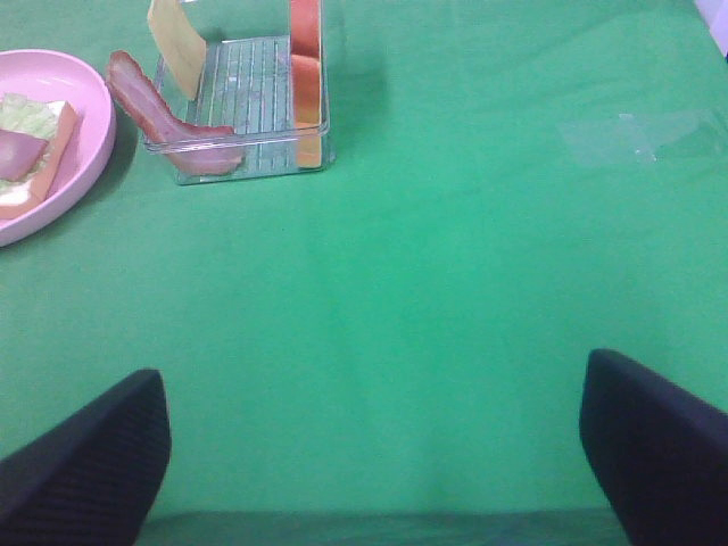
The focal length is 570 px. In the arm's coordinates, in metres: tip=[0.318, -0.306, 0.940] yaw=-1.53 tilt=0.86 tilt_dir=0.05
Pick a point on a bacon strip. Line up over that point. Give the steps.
Bacon strip: pixel (134, 91)
Going straight down, the gripper lands at: (359, 496)
Error right in the picture ≈ -0.151 m
Error up in the picture ≈ 0.252 m
Picture right, in the arm's axes = (cos(yaw), sin(yaw)) = (cos(-1.53), sin(-1.53)) = (0.041, -0.999)
Picture up, in the arm's axes = (-sin(yaw), cos(yaw)) = (0.999, 0.041)
Move = error right * picture right + error up * picture up = -0.151 * (0.041, -0.999) + 0.252 * (0.999, 0.041) = (0.246, 0.161) m
Target = tip + move = (0.318, -0.306) + (0.246, 0.161) = (0.564, -0.145) m
Distance to move = sqrt(0.246^2 + 0.161^2) = 0.294 m
Lined up to begin with (within 0.02 m)? 0.294 >= 0.02, so no
